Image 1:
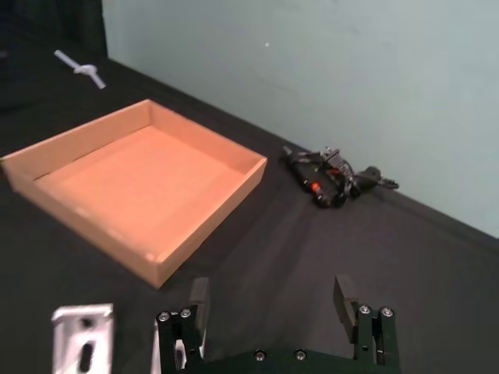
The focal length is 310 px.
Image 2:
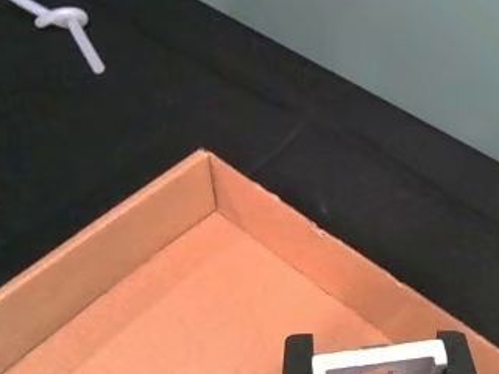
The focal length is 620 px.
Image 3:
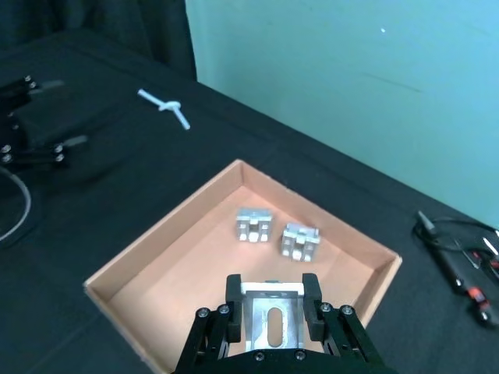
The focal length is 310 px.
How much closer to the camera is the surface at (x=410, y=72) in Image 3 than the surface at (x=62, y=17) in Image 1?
22.1 cm

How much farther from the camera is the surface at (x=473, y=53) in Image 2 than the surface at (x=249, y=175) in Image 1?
28.7 cm

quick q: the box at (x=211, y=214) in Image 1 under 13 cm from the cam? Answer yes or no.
no

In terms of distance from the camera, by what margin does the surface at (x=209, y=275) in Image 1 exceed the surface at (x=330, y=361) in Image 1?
19.8 cm

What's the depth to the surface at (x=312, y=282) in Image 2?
29.1 cm

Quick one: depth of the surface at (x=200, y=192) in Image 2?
30.3 cm

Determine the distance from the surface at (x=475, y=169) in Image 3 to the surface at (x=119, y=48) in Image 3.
76.6 cm

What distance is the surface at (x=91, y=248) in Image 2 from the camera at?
26.8 cm

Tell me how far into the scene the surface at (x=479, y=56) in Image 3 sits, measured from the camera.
50.1 cm

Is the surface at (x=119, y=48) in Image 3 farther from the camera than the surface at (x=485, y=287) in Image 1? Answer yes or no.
yes

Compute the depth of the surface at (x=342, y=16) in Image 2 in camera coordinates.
75.6 cm

